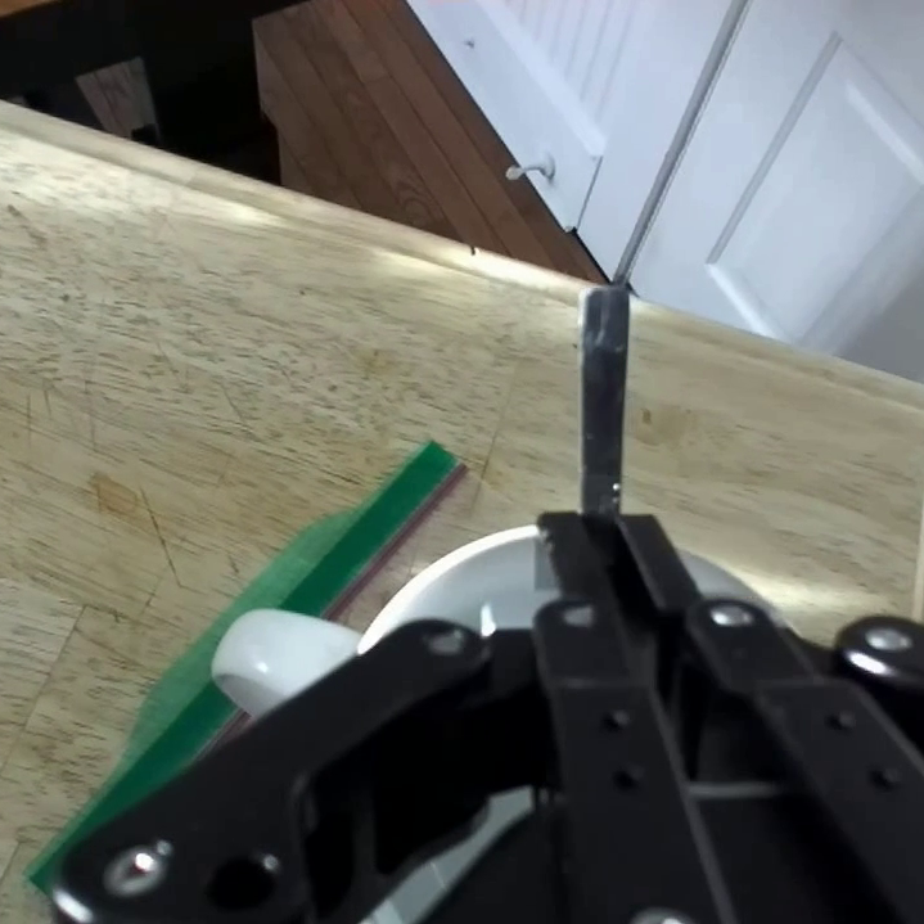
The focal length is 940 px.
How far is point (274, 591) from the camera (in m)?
0.280
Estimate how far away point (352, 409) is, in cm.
30.9
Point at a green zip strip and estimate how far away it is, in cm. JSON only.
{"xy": [328, 557], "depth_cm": 28.6}
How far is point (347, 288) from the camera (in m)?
0.329
